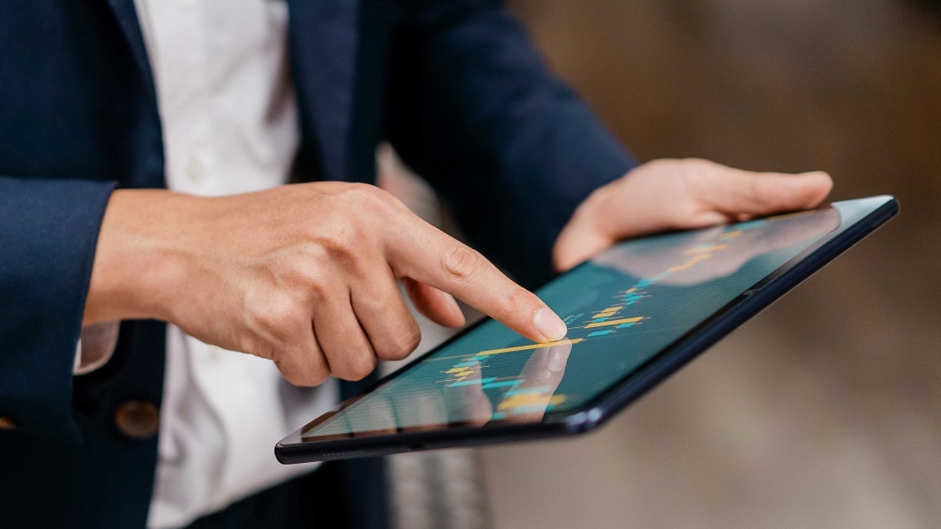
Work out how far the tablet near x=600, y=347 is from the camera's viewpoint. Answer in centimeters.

50.8

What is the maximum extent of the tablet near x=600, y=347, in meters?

0.260

